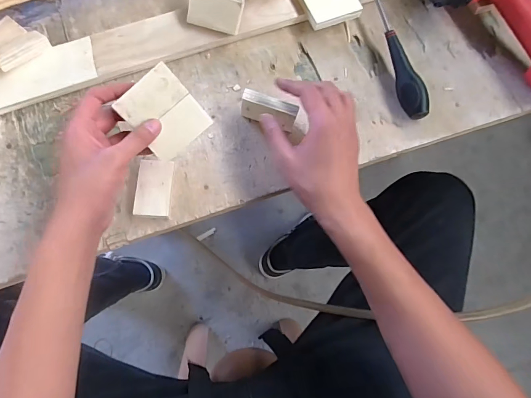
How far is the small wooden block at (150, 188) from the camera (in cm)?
47.6
